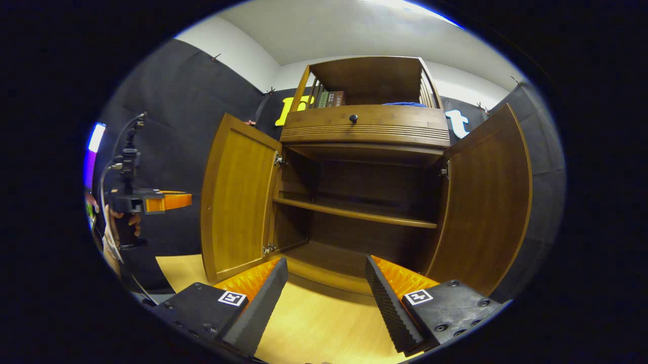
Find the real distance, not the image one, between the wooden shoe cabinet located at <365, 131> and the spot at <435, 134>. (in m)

0.202 m

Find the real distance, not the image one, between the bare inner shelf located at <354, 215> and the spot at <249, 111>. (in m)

1.175 m

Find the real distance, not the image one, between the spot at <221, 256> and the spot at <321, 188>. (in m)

0.615 m

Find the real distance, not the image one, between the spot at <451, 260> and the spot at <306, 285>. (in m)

0.497 m

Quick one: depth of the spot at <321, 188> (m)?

0.857 m

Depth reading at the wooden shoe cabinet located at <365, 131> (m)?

0.429 m

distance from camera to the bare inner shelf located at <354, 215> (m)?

0.454 m

